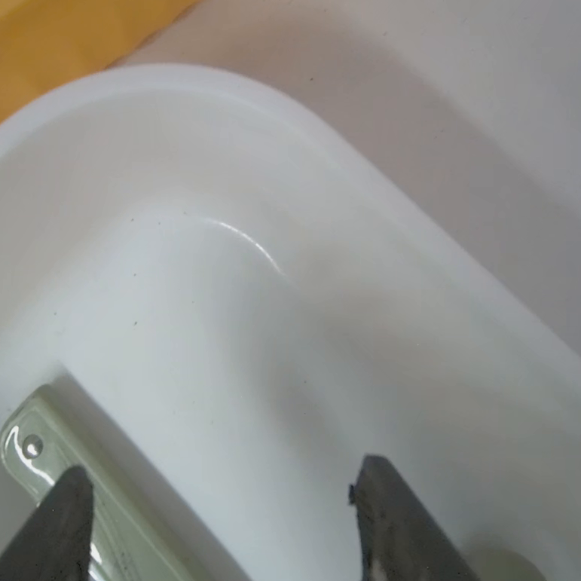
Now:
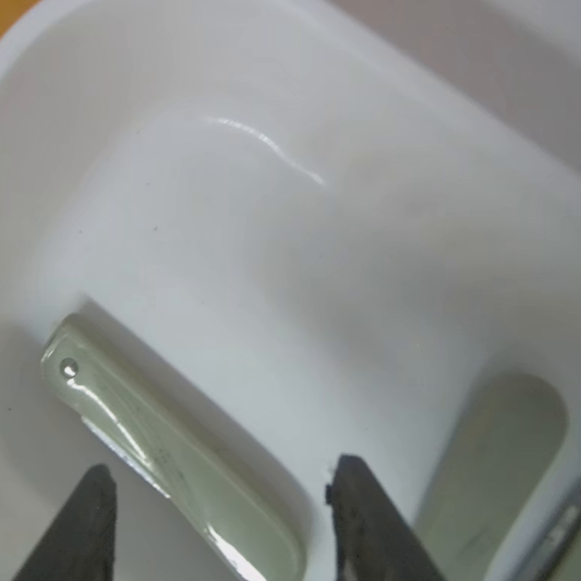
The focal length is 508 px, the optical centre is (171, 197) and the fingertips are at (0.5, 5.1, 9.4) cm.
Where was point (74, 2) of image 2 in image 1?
[93, 95]
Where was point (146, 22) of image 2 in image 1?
[158, 123]
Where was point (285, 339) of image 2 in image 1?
[266, 451]
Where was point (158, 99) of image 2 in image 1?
[160, 187]
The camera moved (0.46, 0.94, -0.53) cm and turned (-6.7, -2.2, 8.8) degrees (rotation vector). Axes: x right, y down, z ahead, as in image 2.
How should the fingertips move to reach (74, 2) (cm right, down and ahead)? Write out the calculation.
Match in image 1: (93, 95)
Lens distortion: small, but non-square pixels can throw off triangulation
Depth by eye ~ 10.7 cm
Right of the camera ~ -2.1 cm
Down from the camera ~ -3.8 cm
Offset = (right, down, depth) - fingertips = (-2.1, -3.8, 10.7) - (0.5, 5.1, 9.4) = (-2.6, -8.9, 1.3) cm
Between the fingers? no
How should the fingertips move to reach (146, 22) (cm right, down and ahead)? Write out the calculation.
Match in image 1: (158, 123)
Lens distortion: small, but non-square pixels can throw off triangulation
Depth by eye ~ 12.0 cm
Right of the camera ~ -0.6 cm
Down from the camera ~ -3.9 cm
Offset = (right, down, depth) - fingertips = (-0.6, -3.9, 12.0) - (0.5, 5.1, 9.4) = (-1.1, -9.0, 2.6) cm
Between the fingers? no
